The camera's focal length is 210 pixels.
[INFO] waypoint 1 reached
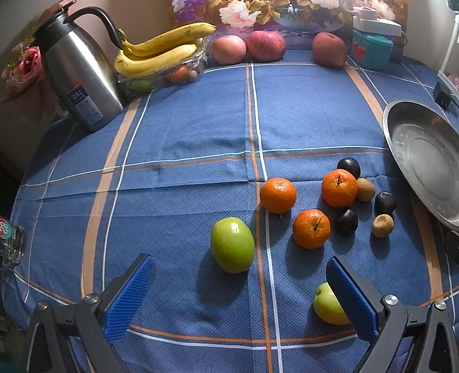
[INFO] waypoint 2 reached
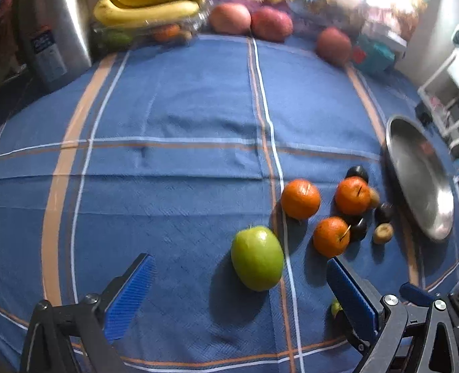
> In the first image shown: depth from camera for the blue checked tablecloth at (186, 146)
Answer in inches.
10.7 inches.
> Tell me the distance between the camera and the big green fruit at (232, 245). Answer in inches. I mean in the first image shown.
6.5 inches.
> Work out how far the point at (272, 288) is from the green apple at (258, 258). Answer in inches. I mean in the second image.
1.9 inches.
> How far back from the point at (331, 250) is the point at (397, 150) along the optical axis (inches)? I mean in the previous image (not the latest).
1.5 inches.
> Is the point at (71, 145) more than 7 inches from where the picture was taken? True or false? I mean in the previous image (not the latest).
True.
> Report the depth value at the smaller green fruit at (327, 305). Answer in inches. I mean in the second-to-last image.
5.2 inches.
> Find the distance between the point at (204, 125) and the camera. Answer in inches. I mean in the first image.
11.2 inches.
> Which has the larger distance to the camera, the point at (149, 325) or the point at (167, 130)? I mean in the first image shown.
The point at (167, 130).
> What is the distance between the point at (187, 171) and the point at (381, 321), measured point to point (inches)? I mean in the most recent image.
7.2 inches.
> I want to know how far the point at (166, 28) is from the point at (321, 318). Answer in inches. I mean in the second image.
16.5 inches.
